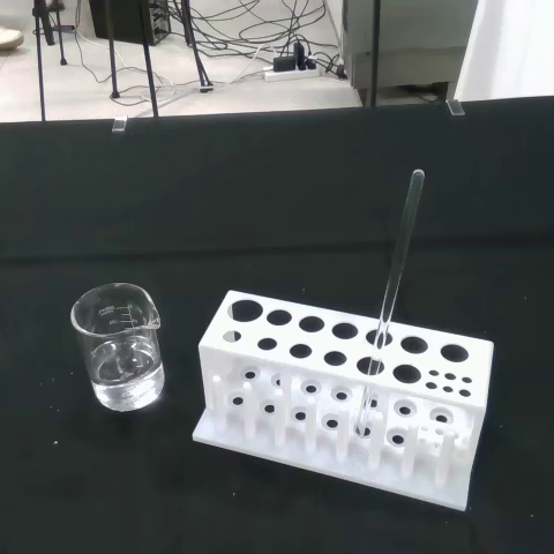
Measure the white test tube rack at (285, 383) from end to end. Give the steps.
Physical span: about 22.5 cm
Endpoints: (203, 370), (481, 427)
Span in pixels = sqrt((481 - 203)^2 + (427 - 370)^2) = 284 px
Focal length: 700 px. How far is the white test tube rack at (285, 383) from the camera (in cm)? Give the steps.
Depth = focal length * physical span / span in pixels = 700 * 22.5 / 284 = 55.5 cm
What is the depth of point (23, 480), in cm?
57.9
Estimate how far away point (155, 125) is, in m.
1.036
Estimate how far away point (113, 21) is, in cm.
293.0
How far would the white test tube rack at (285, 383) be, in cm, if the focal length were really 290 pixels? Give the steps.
Depth = focal length * physical span / span in pixels = 290 * 22.5 / 284 = 23.0 cm
